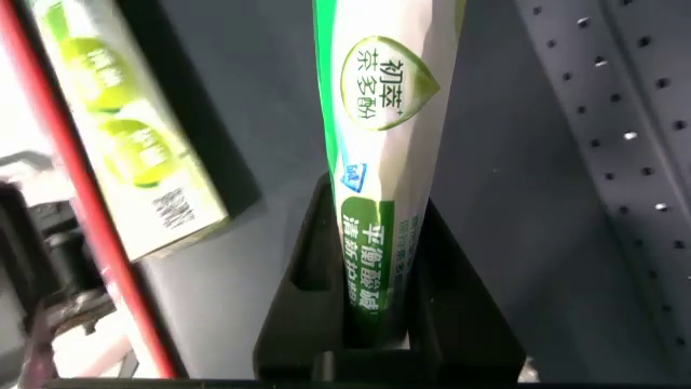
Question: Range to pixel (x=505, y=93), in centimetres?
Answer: Roughly 24.2 centimetres

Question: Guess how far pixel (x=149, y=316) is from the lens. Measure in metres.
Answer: Roughly 0.188 metres

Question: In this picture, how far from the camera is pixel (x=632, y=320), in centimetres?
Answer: Roughly 24.8 centimetres

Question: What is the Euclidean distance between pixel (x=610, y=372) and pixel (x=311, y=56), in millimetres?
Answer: Roughly 291 millimetres

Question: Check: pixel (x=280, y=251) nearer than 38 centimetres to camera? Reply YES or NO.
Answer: YES

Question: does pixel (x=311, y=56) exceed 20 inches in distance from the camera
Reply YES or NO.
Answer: NO

